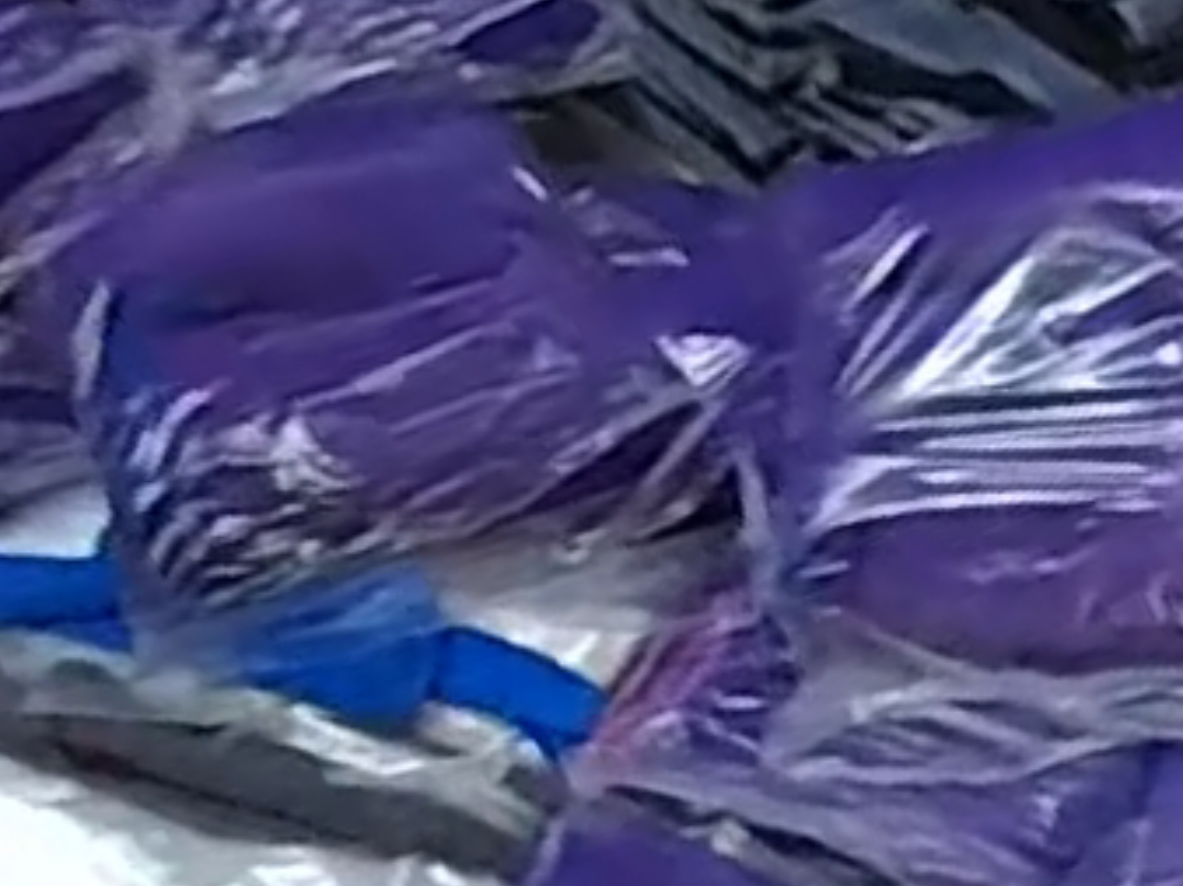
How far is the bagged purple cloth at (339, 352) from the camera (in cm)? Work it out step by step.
Edge pixels: (71, 392), (655, 288)
Real size ≈ 19.4 cm
Size in the image = sqrt((655 - 71)^2 + (392 - 288)^2) = 593 px
Focal length ≈ 2210 px
Depth = focal length * real size / size in the image = 2210 * 19.4 / 593 = 72.3 cm
